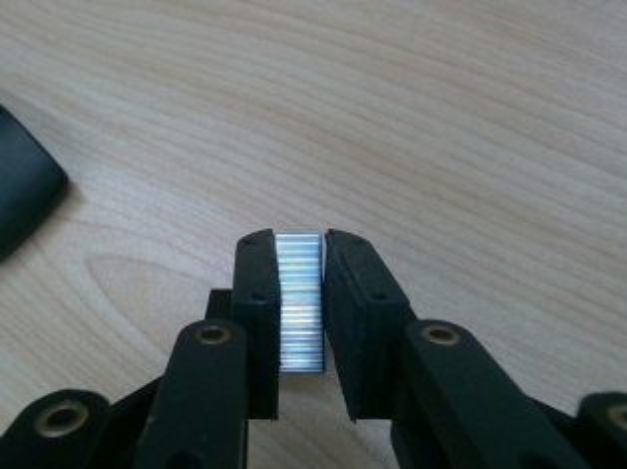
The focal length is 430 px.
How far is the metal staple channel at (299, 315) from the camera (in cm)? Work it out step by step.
Real span ≈ 3.3 cm
Edges: (298, 235), (300, 370)
Span in the image = √((300 - 298)² + (370 - 235)²) = 135 px
Depth = focal length × real span / span in the image = 430 × 3.3 / 135 = 10.5 cm
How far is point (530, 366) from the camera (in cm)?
11.6
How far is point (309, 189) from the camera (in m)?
0.139
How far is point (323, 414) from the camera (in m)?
0.114
